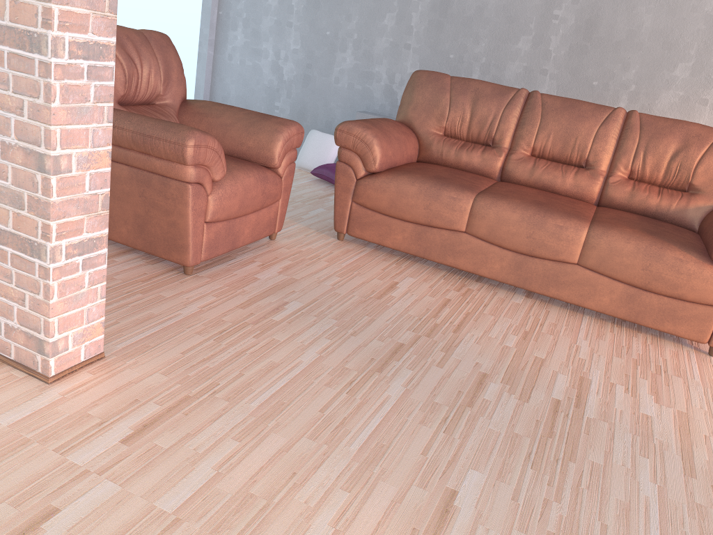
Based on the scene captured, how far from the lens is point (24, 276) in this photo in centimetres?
168

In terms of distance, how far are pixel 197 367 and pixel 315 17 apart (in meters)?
3.83

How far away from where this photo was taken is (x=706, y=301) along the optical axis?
2746 mm

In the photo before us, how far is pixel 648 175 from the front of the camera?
133 inches

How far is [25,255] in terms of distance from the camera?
5.45 feet

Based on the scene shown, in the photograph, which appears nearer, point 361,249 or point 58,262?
point 58,262

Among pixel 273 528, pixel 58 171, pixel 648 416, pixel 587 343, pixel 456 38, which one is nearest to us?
pixel 273 528

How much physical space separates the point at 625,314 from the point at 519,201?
731 mm

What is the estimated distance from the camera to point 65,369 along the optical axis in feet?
5.88

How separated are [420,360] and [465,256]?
101cm

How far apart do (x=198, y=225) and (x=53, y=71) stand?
3.66 feet

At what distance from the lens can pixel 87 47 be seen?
1533 millimetres

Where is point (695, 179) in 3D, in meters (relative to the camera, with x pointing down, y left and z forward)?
(-0.47, -1.79, 3.26)

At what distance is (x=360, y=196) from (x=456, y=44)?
1971 mm

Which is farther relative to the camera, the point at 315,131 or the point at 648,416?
the point at 315,131

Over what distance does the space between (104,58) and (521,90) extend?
8.75 ft

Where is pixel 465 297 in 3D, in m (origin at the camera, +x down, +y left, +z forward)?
(0.14, -0.53, 2.98)

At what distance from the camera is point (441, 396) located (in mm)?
2067

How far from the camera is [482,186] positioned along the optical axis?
3.32m

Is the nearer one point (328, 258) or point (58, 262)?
point (58, 262)

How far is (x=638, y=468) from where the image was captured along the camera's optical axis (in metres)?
1.88

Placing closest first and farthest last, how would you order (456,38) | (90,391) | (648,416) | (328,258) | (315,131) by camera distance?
(90,391), (648,416), (328,258), (456,38), (315,131)

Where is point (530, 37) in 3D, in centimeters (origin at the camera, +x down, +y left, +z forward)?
(-163, -124, 439)
